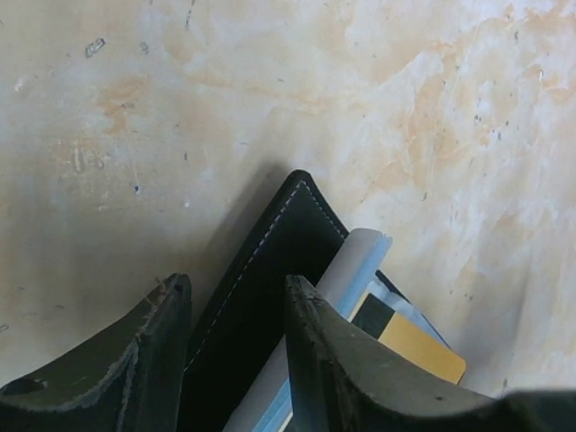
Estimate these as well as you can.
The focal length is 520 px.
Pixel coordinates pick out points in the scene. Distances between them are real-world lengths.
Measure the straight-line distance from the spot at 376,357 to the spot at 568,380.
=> 32.8 centimetres.
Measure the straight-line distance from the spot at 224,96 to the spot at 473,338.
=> 18.8 centimetres.
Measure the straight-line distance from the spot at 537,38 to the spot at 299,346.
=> 20.3 centimetres.
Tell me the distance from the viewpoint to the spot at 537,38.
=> 24.8 centimetres.
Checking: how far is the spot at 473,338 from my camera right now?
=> 26.8 centimetres.
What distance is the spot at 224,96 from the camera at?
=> 14.8 centimetres.
